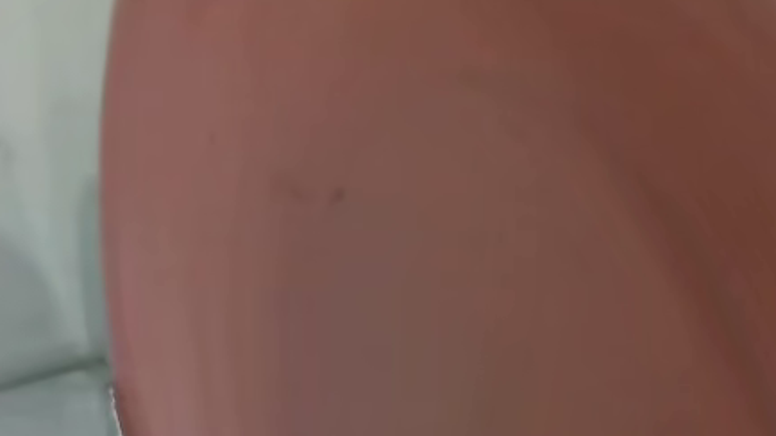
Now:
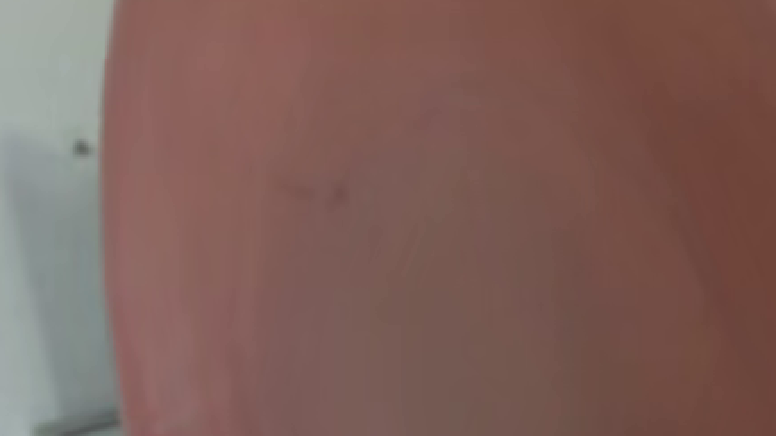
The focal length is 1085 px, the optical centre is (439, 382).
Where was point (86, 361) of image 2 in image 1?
out of view
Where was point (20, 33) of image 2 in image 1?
out of view
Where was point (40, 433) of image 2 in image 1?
out of view
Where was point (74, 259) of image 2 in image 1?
out of view
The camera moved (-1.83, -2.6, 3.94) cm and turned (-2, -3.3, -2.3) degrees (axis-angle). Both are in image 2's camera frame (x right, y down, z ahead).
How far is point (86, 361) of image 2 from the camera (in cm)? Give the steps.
Match in image 1: out of view, so can't triangulate
Depth ≈ 29.1 cm
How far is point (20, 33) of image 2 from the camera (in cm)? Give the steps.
Match in image 1: out of view, so can't triangulate
Depth ≈ 29.3 cm
